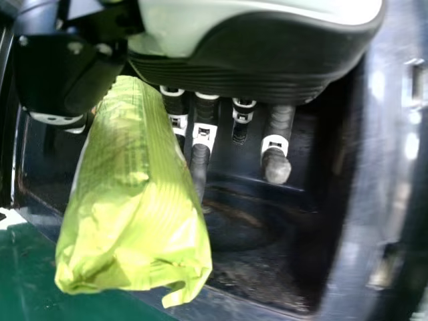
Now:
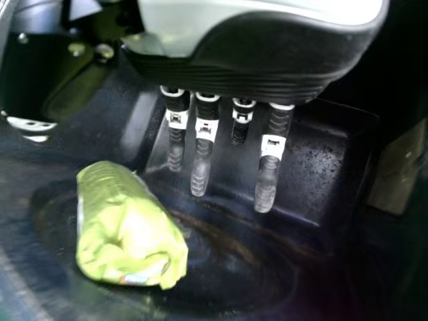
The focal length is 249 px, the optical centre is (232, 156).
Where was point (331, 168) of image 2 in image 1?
[306, 146]
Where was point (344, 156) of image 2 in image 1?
[315, 135]
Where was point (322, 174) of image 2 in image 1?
[300, 151]
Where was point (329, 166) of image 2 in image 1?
[304, 144]
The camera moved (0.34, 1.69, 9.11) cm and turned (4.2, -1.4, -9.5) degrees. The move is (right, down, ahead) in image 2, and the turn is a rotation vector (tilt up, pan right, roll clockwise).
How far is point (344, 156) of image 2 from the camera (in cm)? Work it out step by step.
Same point in image 1: (315, 135)
Lens distortion: too large to triangulate
Depth ≈ 29.8 cm
